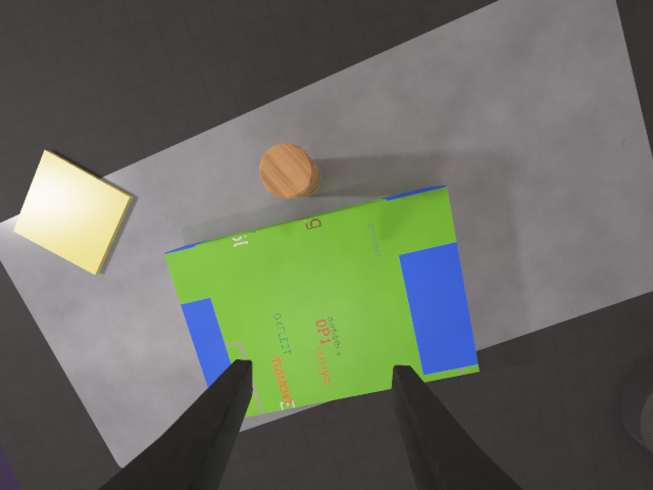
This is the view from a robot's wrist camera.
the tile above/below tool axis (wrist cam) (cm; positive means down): -5.5
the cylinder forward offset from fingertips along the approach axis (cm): 5.2
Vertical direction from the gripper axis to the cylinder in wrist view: up
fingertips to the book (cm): 10.1
